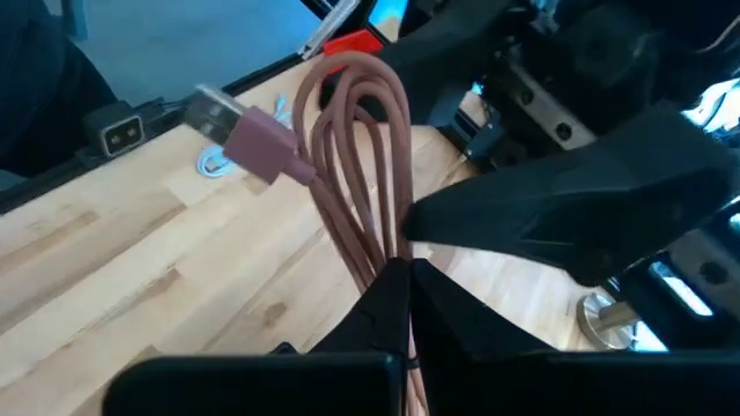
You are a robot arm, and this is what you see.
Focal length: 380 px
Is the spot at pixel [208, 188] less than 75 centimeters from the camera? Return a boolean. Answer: true
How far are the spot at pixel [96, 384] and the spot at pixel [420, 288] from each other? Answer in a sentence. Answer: The spot at pixel [96, 384] and the spot at pixel [420, 288] sit about 38.1 centimeters from each other.
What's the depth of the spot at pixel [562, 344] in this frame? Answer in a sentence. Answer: In this image, the depth of the spot at pixel [562, 344] is roughly 59.5 centimeters.
